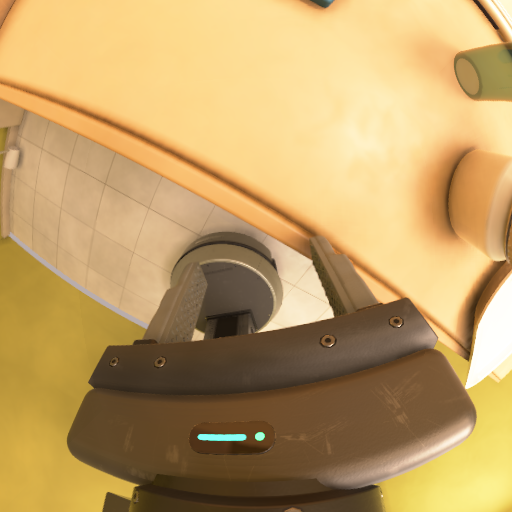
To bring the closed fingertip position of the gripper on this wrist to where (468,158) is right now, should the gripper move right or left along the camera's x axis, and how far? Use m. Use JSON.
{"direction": "right", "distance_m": 0.164}

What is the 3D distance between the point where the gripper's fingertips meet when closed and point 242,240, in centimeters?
85.7

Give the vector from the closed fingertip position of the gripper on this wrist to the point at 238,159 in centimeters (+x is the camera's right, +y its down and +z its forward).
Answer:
(-1.0, -6.2, -2.5)

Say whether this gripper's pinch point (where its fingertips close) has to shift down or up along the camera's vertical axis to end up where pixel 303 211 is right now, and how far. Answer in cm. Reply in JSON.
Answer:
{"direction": "up", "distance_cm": 3.3}

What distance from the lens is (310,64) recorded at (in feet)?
0.32

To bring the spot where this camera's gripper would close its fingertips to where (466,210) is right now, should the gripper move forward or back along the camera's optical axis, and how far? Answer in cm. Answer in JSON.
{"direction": "back", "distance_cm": 4.0}

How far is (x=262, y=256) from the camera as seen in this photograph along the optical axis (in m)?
0.99

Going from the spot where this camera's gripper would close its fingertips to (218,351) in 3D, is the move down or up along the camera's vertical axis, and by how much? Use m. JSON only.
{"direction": "down", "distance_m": 0.024}

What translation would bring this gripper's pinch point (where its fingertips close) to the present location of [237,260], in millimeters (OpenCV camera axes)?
(-75, 14, 766)

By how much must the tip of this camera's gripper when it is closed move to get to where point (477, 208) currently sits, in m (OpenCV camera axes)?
(0.153, -0.037, -0.052)

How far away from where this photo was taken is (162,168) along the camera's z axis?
0.424ft

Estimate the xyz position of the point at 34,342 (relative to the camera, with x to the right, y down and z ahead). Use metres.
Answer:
(-1.318, 0.515, 0.817)

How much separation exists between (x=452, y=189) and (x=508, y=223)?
0.06m

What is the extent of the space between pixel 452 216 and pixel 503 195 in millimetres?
54

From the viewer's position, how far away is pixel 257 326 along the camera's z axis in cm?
108.5

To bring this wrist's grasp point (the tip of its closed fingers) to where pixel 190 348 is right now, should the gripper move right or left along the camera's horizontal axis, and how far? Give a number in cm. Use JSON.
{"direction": "left", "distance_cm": 2.0}

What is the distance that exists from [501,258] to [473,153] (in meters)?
0.08

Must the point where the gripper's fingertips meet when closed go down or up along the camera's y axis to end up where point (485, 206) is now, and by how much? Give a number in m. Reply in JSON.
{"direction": "up", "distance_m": 0.037}

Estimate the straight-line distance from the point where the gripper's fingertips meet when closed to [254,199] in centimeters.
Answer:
4.2

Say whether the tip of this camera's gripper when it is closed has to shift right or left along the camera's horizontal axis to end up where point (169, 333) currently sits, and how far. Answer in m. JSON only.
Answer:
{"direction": "left", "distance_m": 0.039}
